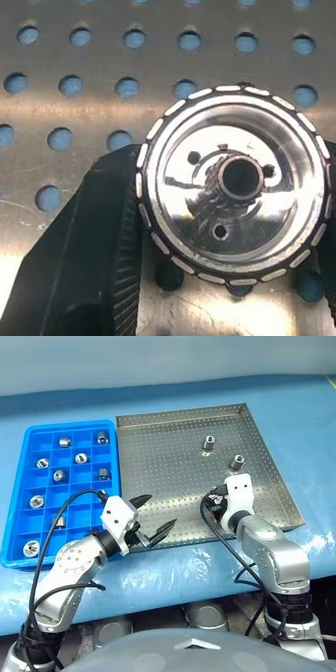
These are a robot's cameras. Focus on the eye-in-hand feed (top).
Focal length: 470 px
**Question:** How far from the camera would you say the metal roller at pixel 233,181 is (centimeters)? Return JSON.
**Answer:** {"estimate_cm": 8.4}

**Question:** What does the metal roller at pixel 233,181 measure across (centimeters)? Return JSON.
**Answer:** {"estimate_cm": 3.5}

